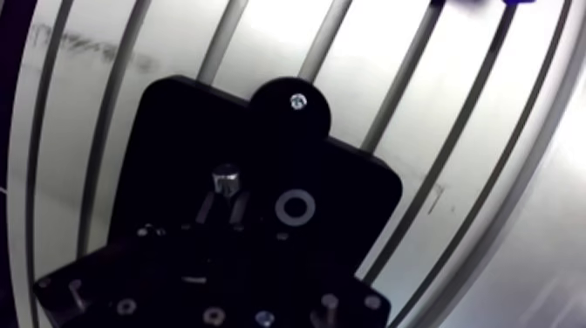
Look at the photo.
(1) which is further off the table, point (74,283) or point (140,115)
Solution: Point (74,283)
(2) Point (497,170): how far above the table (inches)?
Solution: Around 0.0 inches
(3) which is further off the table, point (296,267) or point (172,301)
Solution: Point (172,301)
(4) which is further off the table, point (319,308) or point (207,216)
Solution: Point (319,308)
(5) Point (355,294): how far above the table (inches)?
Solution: Around 4.0 inches
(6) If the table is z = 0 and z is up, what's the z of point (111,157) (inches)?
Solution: Around 0.0 inches
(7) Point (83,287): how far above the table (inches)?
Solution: Around 3.9 inches
